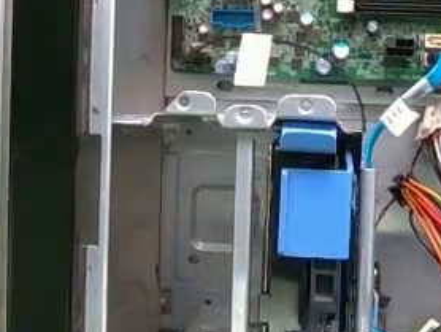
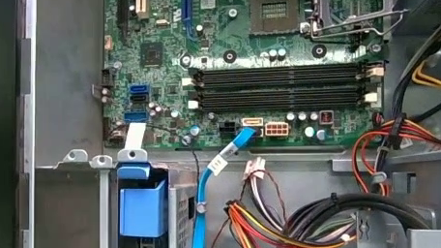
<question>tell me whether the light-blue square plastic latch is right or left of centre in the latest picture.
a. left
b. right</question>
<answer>a</answer>
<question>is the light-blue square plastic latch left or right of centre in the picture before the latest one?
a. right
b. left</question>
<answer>a</answer>
